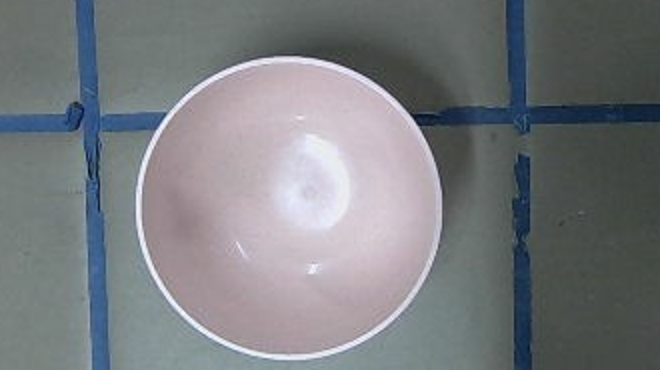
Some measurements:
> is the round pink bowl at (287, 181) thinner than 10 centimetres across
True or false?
false
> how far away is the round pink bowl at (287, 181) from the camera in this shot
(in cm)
51.2
